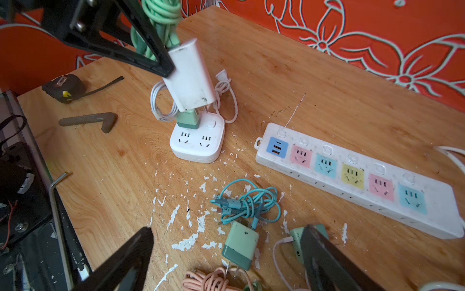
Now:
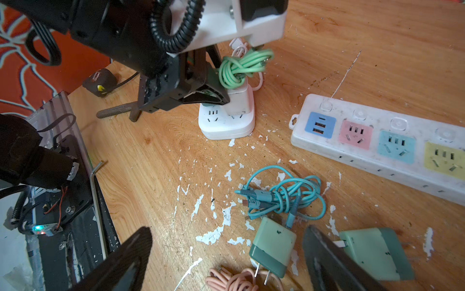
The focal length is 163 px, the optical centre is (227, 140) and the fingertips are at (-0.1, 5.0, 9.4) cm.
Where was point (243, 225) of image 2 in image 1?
[216, 231]
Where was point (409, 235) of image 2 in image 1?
[333, 229]
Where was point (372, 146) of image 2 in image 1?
[311, 165]
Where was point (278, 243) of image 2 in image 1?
[245, 242]
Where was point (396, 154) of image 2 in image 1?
[325, 171]
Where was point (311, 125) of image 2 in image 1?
[271, 147]
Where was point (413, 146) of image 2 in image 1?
[335, 166]
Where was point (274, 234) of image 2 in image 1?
[242, 234]
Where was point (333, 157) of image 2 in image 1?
[286, 173]
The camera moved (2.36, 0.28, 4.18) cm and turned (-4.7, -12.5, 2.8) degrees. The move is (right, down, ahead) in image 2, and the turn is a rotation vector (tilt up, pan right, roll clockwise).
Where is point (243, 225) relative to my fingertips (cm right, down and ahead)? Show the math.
Same point in image 1: (216, 231)
Lens distortion: small, but non-square pixels can throw off triangulation
Depth by eye ≈ 22.3 cm
Right of the camera ≈ 2.3 cm
Down from the camera ≈ 10.9 cm
Offset = (right, down, depth) − fingertips = (2.3, 10.9, 22.3) − (-0.1, 5.0, 9.4) = (2.4, 5.9, 12.9) cm
Would closing now pinch that exact spot? no
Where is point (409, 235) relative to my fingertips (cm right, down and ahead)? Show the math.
Same point in image 1: (333, 229)
Lens distortion: small, but non-square pixels can throw off triangulation
Depth by eye ≈ 18.2 cm
Right of the camera ≈ 20.4 cm
Down from the camera ≈ 10.0 cm
Offset = (right, down, depth) − fingertips = (20.4, 10.0, 18.2) − (-0.1, 5.0, 9.4) = (20.5, 5.0, 8.8) cm
Would closing now pinch that exact spot? no
